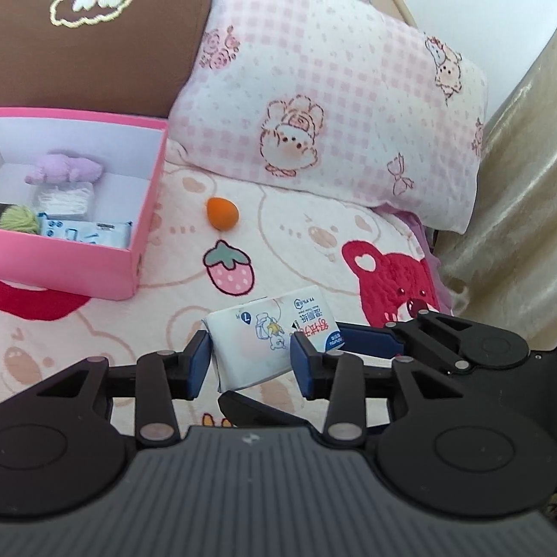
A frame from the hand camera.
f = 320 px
Of the orange egg-shaped sponge and the wipes pack at (251, 335), the more distant from the viewpoint is the orange egg-shaped sponge.
